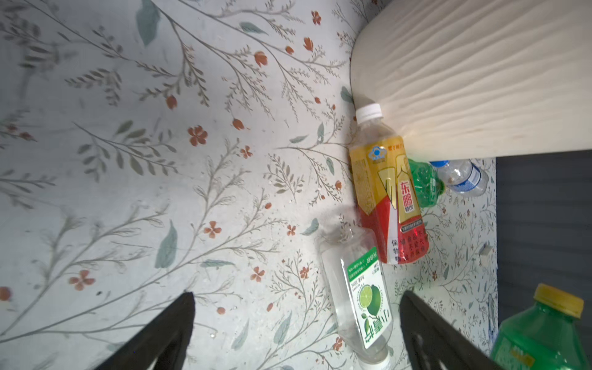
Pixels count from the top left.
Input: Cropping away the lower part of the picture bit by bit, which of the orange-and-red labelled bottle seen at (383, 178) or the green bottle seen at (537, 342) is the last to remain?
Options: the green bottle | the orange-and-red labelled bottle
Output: the orange-and-red labelled bottle
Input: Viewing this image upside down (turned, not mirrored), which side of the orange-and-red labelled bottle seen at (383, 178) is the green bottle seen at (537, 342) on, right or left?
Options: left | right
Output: left
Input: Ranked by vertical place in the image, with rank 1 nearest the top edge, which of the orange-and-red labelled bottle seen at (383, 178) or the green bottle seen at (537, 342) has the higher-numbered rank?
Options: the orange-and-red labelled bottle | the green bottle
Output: the green bottle
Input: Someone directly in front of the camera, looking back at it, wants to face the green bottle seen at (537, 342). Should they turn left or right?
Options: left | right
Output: left
